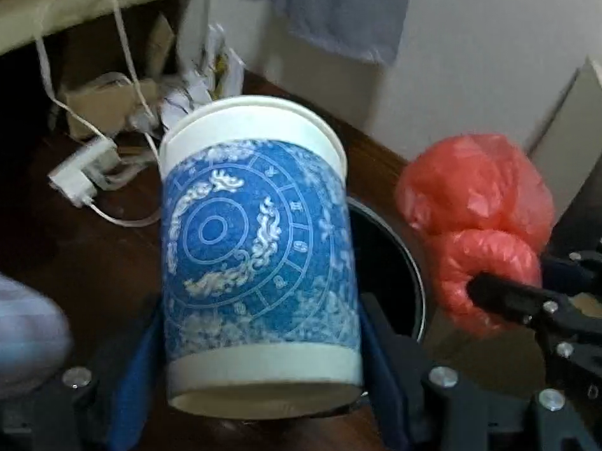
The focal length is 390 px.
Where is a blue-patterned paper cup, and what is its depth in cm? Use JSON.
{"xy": [260, 253], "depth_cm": 9.2}
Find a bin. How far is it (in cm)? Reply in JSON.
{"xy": [387, 272], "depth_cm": 40.1}
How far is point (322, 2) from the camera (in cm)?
48.4
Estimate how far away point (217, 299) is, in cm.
9.0
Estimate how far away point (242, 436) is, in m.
0.446
